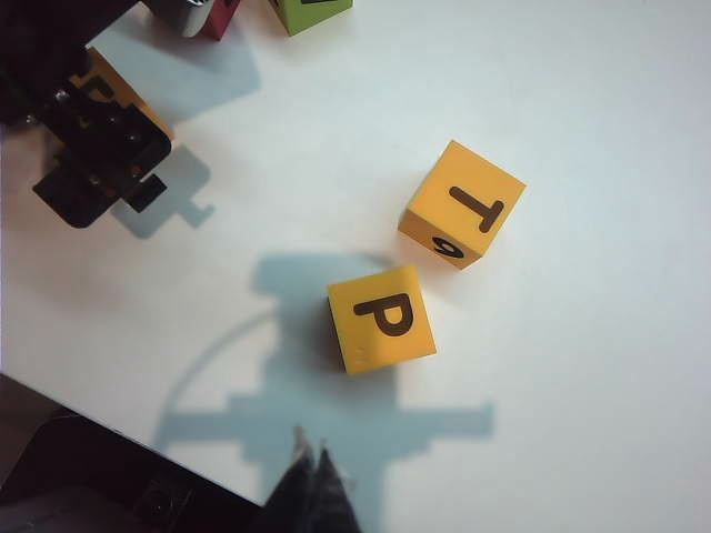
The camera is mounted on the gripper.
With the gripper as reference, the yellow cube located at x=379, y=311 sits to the right.
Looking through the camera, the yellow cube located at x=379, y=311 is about two hundred seventy-five millimetres away.
